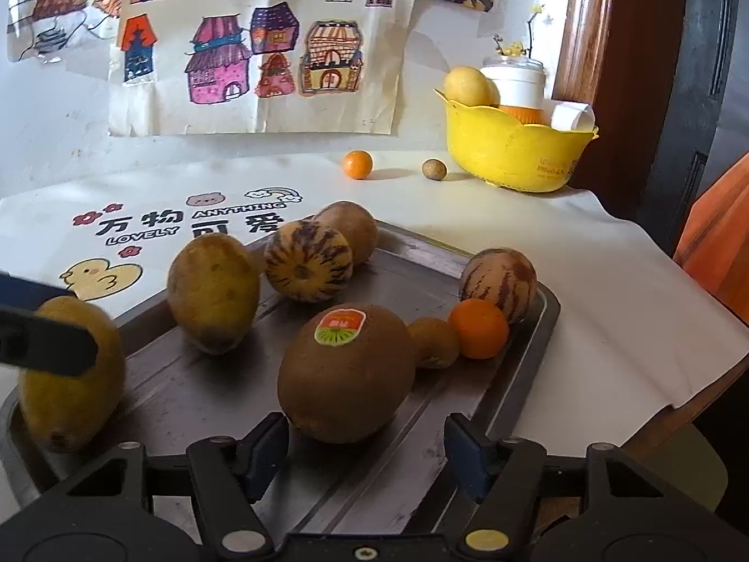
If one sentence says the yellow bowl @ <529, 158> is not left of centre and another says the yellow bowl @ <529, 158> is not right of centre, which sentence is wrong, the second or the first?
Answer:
The second
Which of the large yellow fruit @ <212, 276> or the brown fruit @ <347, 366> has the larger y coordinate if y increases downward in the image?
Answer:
The brown fruit
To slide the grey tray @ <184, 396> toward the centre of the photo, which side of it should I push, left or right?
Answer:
Left
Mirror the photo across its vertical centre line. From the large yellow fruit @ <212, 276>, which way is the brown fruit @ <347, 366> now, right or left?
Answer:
Left
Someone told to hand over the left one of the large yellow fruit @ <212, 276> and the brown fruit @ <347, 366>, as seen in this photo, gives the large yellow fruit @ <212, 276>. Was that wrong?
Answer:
No
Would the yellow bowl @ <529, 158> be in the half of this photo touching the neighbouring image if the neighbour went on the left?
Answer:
No
